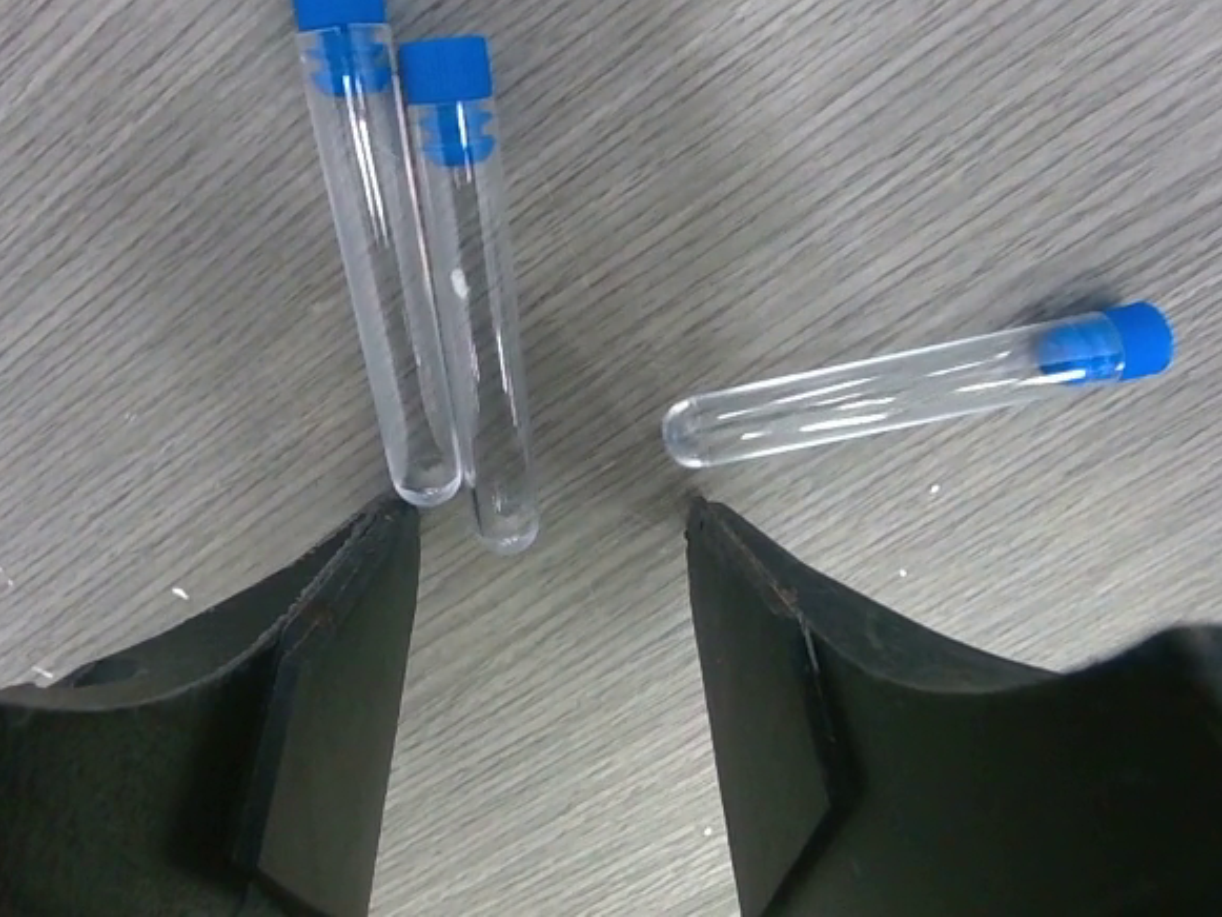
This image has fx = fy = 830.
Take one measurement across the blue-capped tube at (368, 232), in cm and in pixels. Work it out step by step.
Real span: about 1.3 cm
Edges: (340, 237), (419, 224)
Span in the image = sqrt((419 - 340)^2 + (237 - 224)^2) = 80 px
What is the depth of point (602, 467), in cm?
15.0
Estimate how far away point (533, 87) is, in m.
0.126
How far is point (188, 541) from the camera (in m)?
0.152
